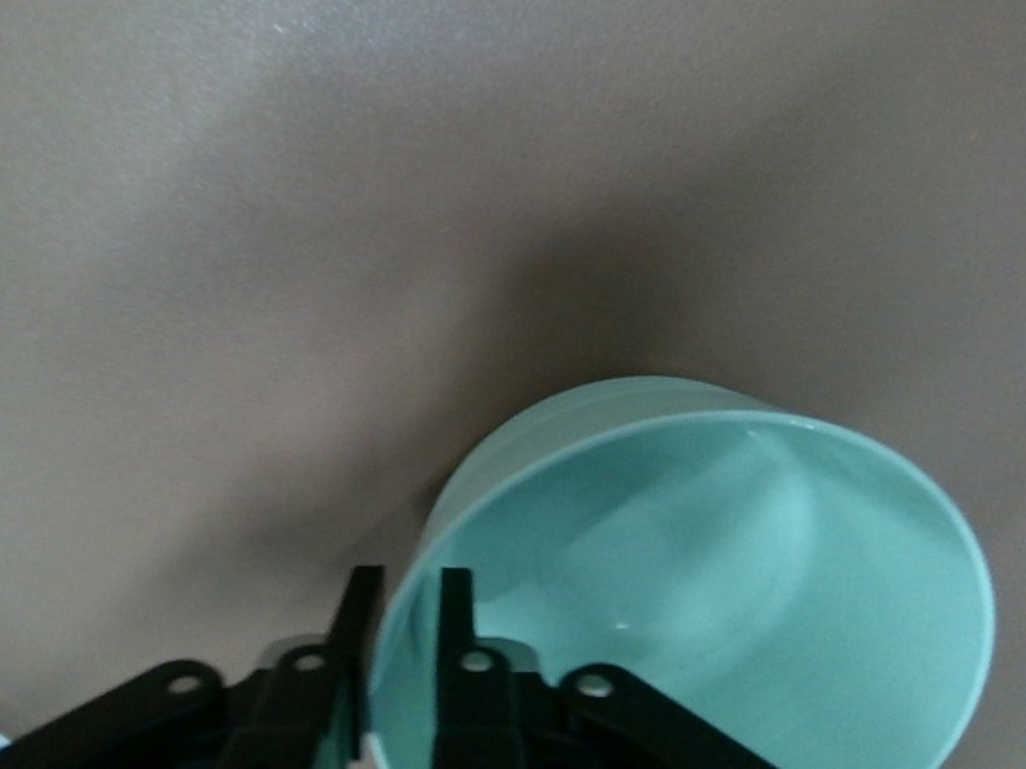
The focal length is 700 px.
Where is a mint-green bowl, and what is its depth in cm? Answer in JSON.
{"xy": [689, 534], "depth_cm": 16.5}
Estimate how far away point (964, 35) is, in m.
0.14
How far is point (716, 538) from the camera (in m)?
0.17
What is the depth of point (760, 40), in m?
0.13
